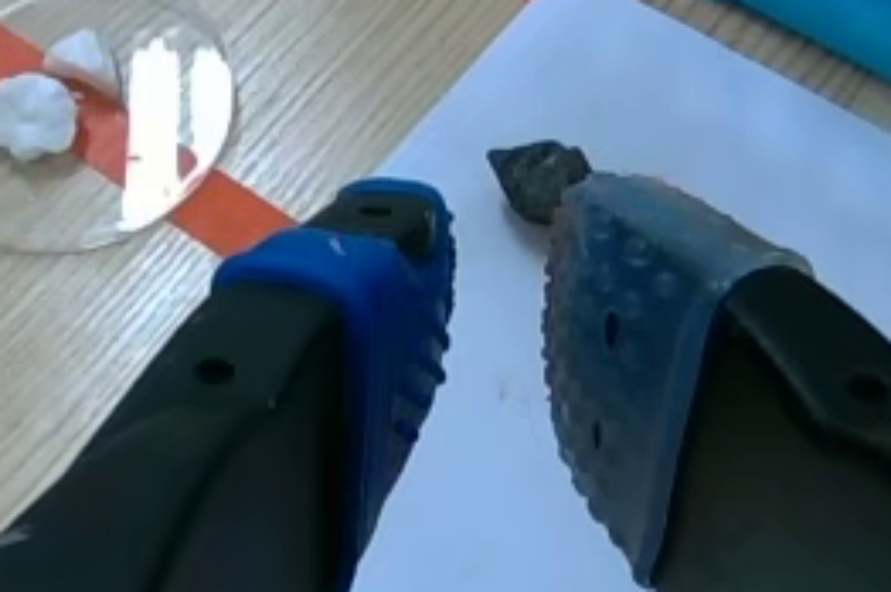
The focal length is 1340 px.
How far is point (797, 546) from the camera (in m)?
0.10
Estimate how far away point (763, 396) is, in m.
0.10
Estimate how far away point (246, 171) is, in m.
0.34
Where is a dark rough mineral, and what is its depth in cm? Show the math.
Position in the image: (535, 175)
Endpoints: (507, 193), (581, 158)
Apparent size = √((581 − 507)² + (193 − 158)²) = 82 px
Physical size ≈ 2.0 cm
Depth = focal length × physical size / apparent size = 1340 × 2.0 / 82 = 32.7 cm
